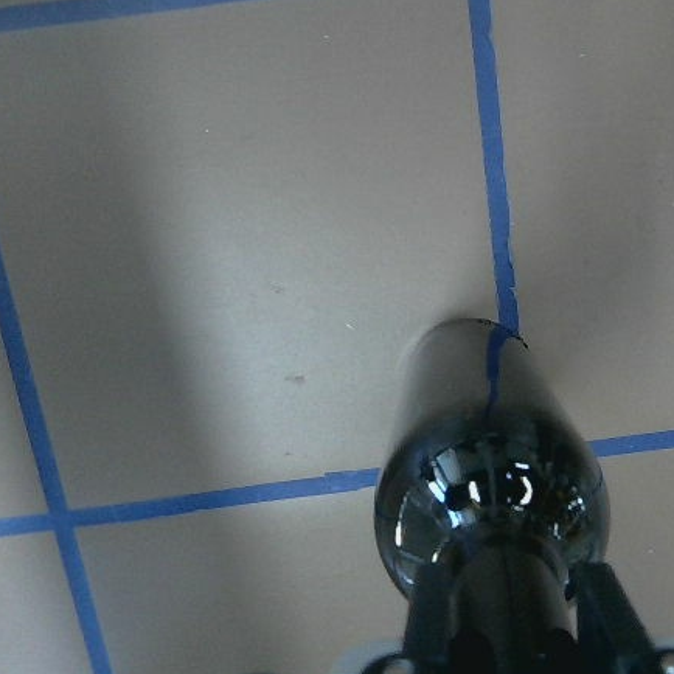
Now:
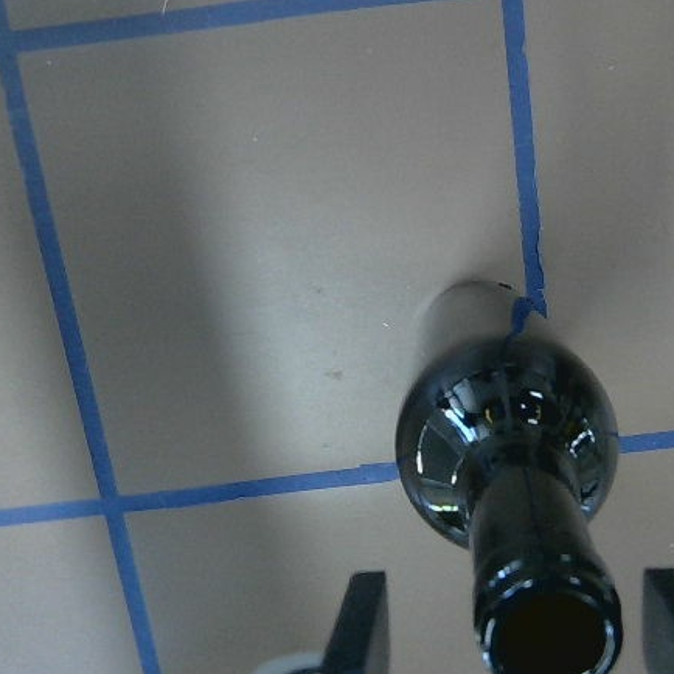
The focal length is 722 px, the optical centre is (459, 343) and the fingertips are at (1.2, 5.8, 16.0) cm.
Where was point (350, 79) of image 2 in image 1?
[308, 69]
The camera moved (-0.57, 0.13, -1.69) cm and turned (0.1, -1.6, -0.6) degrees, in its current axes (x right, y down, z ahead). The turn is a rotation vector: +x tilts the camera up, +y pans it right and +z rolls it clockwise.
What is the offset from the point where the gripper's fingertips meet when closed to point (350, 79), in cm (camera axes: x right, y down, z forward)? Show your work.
In image 1: (308, 69)
Lens distortion: small
Corrected for the turn = (308, 69) rotated by (-0.1, 1.6, 0.6) degrees = (332, 70)
Shift in x = 332 − 350 = -18 px
Pixels from centre = 332 − 459 = -127 px
Depth = (focal length × move right − pixels from centre × move ahead) / shift = (722 × (-0.57) − (-127) × (-1.69)) / (-18) = (-411.54 − 214.63) / (-18) = -626.17 / (-18) = 34.8 cm
Right of the camera = (x − centre x) × depth / focal length = (350 − 459) × 34.8 / 722 = -5.3 cm
Down from the camera = (y − centre y) × depth / focal length = (79 − 343) × 34.8 / 722 = -12.7 cm
Offset = (right, down, depth) − fingertips = (-5.3, -12.7, 34.8) − (1.2, 5.8, 16.0) = (-6.5, -18.5, 18.8) cm
Between the fingers? no
